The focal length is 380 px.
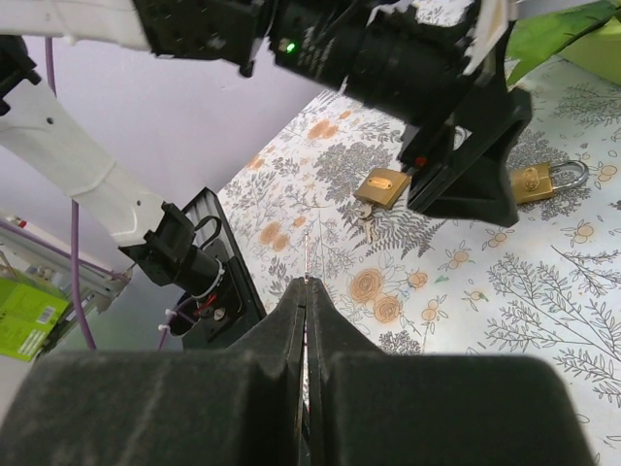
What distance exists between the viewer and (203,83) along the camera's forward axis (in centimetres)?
72.0

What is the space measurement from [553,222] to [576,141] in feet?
0.294

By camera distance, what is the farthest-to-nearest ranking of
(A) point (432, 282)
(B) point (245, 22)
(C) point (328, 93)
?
(C) point (328, 93) → (A) point (432, 282) → (B) point (245, 22)

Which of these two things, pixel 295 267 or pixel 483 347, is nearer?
pixel 483 347

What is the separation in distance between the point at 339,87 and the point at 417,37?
2.15 inches

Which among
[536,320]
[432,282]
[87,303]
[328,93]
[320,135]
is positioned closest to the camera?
[536,320]

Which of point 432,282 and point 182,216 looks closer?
point 432,282

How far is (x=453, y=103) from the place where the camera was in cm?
22.5

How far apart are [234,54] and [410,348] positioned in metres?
0.258

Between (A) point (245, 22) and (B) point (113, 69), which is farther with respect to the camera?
(B) point (113, 69)

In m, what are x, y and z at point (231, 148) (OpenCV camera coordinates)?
(-0.166, -0.187, 0.798)

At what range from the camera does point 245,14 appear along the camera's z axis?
0.207m

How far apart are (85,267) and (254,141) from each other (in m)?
0.436

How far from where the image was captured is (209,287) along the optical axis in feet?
1.787

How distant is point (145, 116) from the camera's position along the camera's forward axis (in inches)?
27.97

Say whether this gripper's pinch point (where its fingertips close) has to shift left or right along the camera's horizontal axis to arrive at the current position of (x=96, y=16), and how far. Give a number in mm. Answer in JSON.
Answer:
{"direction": "left", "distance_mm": 133}

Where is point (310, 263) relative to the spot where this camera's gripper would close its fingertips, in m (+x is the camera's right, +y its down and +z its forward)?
(0.002, 0.013, 0.316)

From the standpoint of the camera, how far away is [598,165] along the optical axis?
12.24 inches

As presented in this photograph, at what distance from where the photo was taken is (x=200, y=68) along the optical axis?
705 mm

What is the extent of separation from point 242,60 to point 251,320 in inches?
12.70

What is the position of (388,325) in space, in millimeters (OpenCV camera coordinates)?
(71, 80, 347)

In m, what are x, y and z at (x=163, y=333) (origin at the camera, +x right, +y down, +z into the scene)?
(-0.225, 0.147, 0.580)

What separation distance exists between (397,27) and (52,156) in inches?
13.58

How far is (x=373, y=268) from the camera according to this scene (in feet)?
1.308

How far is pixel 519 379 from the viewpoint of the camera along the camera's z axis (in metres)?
0.032

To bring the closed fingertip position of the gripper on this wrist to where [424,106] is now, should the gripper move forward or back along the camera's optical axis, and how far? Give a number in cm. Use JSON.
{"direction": "forward", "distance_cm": 8.7}

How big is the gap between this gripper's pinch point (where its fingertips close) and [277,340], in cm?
6.4
